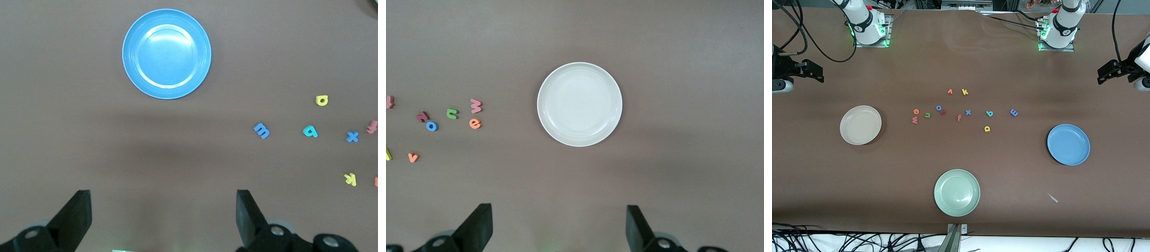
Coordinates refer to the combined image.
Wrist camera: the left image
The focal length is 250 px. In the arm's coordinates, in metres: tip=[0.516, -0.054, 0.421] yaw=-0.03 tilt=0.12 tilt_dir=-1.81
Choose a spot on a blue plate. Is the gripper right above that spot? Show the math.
Blue plate: at (166, 53)
Spot straight below the gripper: (180, 92)
Error right in the image ≈ -0.029 m
Error up in the image ≈ 0.089 m
Image right, in the arm's axes = (cos(yaw), sin(yaw)) = (cos(-0.03), sin(-0.03)) = (1.000, -0.030)
Image up, in the arm's axes = (-sin(yaw), cos(yaw)) = (0.030, 1.000)
Move = error right · image right + error up · image up = -0.029 · (1.000, -0.030) + 0.089 · (0.030, 1.000) = (-0.026, 0.090) m
Goal = tip + move = (0.516, -0.054) + (-0.026, 0.090) = (0.490, 0.036) m
Length of the move = √((-0.026)² + 0.090²) = 0.094 m
Lined up (within 0.02 m)? 0.094 ≥ 0.02, so no
